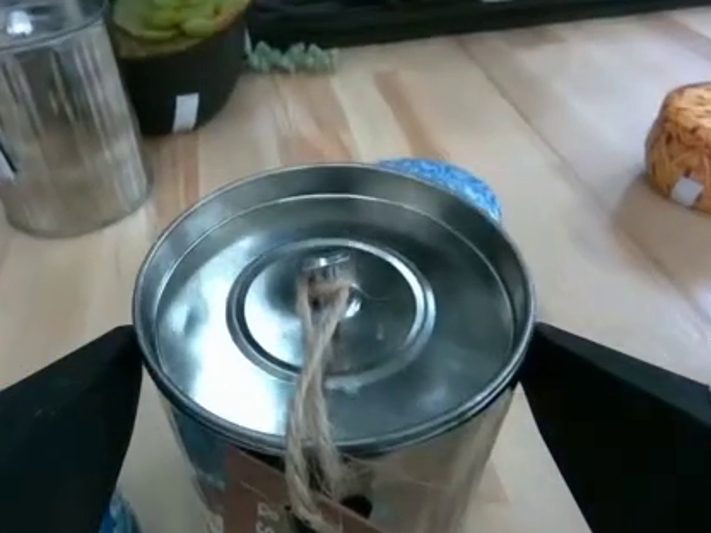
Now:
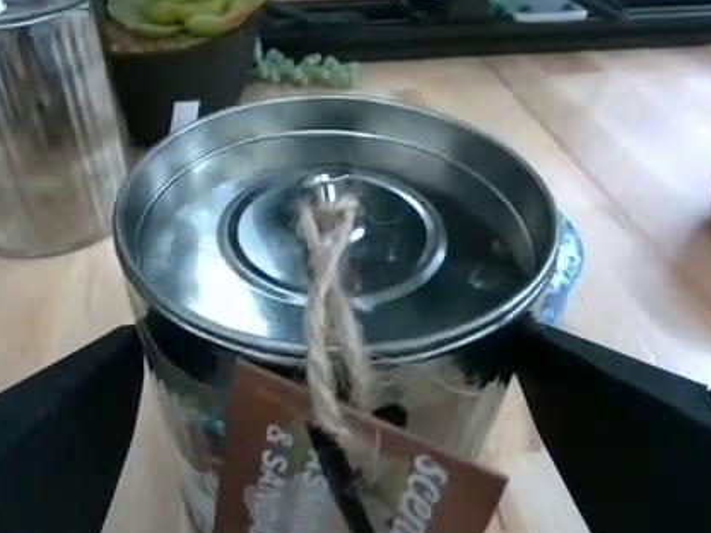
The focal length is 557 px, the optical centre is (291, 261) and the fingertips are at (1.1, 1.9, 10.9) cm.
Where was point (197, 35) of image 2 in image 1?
[193, 36]
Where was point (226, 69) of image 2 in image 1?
[220, 66]
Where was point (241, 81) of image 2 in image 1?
[234, 74]
